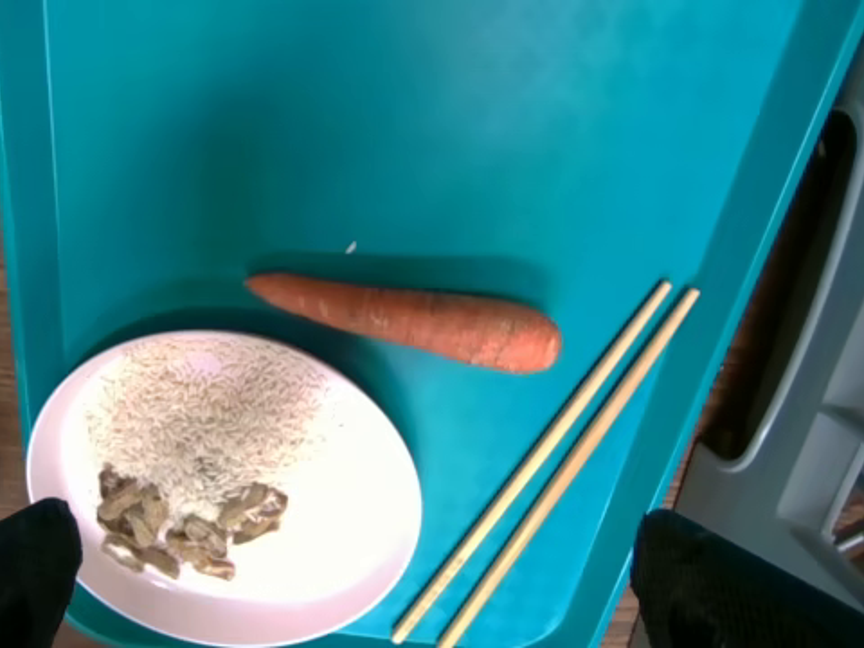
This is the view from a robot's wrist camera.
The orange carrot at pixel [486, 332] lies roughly 151 mm from the fingertips.
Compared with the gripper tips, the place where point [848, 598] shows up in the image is lower.
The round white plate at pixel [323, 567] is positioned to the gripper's left.
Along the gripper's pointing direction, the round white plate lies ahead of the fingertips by 149 mm.
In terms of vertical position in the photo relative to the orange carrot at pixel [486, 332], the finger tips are further down.
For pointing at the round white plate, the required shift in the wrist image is down.
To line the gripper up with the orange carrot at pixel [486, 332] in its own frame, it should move 52 mm to the right and 33 mm down.
